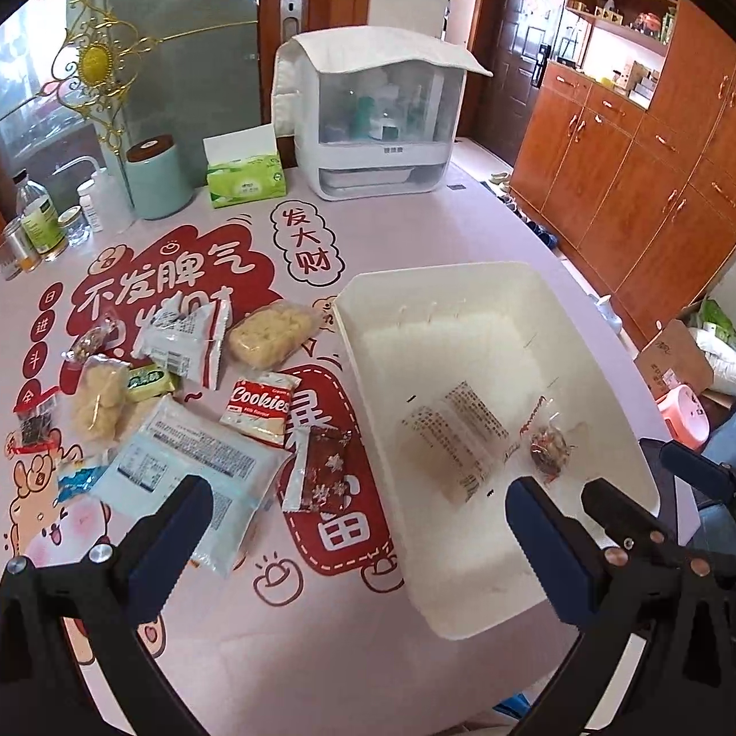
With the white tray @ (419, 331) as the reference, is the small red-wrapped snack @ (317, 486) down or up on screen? Down
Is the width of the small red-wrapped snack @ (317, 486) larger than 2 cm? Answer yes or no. Yes
